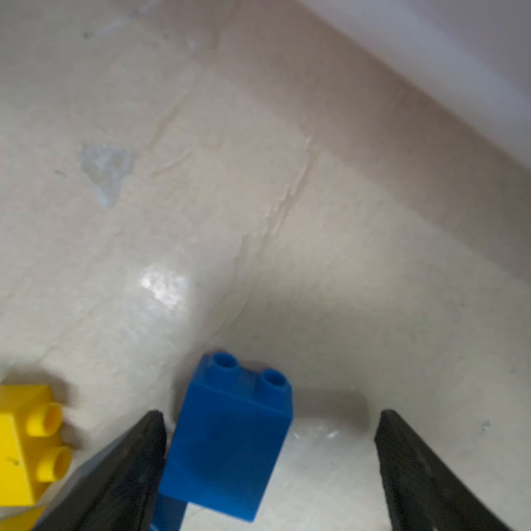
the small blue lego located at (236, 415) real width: 2.9 centimeters
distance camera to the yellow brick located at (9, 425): 9.0 centimeters
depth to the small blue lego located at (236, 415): 8.2 centimeters
